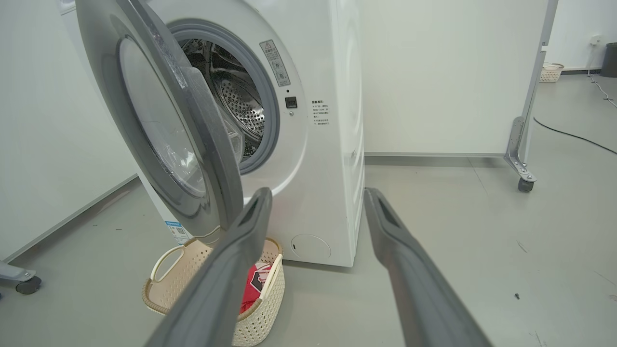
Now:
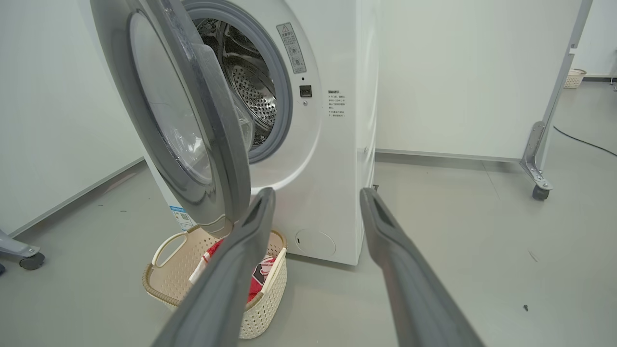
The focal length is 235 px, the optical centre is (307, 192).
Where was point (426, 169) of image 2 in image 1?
[415, 169]
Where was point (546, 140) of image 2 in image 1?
[527, 134]
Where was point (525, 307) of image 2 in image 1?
[516, 296]
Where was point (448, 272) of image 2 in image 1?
[441, 267]
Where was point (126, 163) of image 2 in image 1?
[119, 181]
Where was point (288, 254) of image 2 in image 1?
[284, 261]
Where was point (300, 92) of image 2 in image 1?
[285, 104]
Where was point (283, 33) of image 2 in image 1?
[266, 49]
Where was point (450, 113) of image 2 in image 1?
[434, 114]
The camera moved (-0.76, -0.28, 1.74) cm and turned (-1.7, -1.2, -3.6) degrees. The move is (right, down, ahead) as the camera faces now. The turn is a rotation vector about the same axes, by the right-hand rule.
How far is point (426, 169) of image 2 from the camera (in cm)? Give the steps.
Match in image 1: (415, 169)
Lens distortion: small
With the camera's turn undone = (415, 169) rotated by (1.7, 1.2, 3.6) degrees = (423, 169)
Disparity in x = 423 − 426 = -3 px, too small to triangulate
Depth ≈ 102.4 cm
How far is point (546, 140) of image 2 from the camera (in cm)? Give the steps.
Match in image 1: (527, 134)
Lens distortion: too large to triangulate
Depth ≈ 78.1 cm
